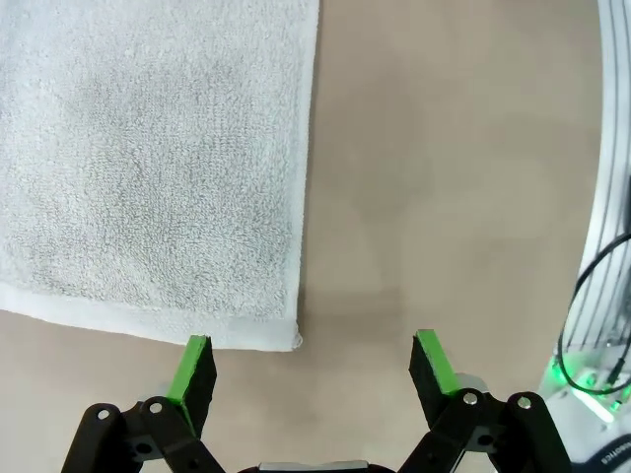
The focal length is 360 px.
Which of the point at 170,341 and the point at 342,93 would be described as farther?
the point at 170,341

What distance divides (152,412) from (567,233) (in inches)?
7.98

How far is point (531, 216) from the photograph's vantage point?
0.154 metres

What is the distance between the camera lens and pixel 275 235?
15.1cm

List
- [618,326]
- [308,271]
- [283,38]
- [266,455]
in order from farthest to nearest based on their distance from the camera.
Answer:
[618,326]
[266,455]
[308,271]
[283,38]

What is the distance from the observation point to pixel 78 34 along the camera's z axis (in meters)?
0.120

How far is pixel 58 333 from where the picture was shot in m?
0.159

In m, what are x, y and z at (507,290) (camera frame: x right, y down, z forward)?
(0.099, 0.024, 0.164)

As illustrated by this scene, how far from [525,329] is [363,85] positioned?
0.506 feet

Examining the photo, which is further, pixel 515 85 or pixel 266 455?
pixel 266 455

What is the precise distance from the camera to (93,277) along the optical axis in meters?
0.152

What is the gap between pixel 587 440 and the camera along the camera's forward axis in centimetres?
26.8

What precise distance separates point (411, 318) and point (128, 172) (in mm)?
147

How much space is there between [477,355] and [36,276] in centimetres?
24.2

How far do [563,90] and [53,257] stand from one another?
0.273 m

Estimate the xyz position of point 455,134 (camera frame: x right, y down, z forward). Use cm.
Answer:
(6.2, -4.7, 14.3)

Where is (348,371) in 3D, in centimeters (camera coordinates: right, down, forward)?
(1.7, 6.4, 17.1)

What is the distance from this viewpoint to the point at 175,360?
165mm

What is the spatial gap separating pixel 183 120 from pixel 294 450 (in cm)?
18.5

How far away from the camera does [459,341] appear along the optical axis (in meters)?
0.170

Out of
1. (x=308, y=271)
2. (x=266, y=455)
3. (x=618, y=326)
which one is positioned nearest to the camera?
(x=308, y=271)

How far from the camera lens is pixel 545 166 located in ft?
0.485

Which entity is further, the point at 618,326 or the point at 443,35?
the point at 618,326
